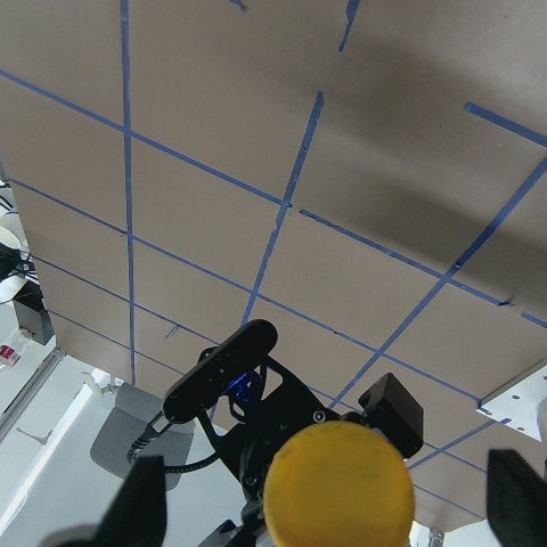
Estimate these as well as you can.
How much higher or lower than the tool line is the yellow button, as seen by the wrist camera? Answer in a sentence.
Move 3.3 cm down.
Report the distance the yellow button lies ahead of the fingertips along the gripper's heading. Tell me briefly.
Around 4.7 cm to go.
